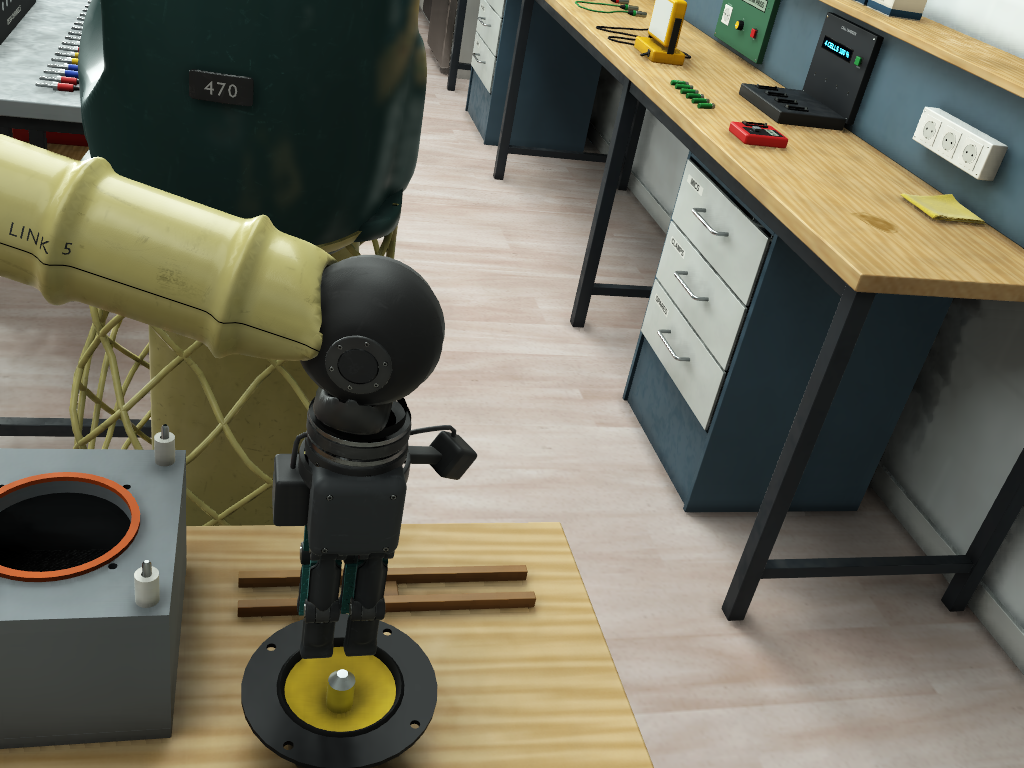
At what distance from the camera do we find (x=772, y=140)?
2.258 m

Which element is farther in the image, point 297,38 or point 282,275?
point 297,38

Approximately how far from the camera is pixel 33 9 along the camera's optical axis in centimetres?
220.4

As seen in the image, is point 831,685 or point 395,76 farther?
point 831,685

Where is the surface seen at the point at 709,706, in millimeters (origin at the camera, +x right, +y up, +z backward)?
(391, -639, -1935)

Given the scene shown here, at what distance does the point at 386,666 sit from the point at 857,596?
181.4 centimetres

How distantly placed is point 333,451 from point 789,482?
1.534 m

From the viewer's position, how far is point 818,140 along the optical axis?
2397 mm

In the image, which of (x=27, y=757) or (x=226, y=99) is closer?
(x=27, y=757)

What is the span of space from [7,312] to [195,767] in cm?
235.9

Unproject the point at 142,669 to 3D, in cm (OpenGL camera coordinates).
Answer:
(-26.3, -20.3, -69.4)

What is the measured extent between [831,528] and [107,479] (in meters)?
2.099

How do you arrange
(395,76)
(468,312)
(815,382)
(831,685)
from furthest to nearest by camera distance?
(468,312) > (831,685) > (815,382) > (395,76)

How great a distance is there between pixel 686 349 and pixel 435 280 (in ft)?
3.785

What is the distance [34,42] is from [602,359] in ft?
5.785

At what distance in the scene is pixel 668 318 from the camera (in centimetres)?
256.8

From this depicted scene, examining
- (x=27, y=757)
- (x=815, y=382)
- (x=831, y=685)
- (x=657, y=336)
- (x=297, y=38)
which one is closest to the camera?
(x=27, y=757)

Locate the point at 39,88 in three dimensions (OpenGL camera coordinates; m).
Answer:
(-0.859, 0.537, -1.775)

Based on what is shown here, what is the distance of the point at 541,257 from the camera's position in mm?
3650

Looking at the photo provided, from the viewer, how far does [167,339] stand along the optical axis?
1204 millimetres

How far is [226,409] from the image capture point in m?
1.461

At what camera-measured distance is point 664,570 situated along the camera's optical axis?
88.95 inches

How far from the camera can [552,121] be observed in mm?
4665
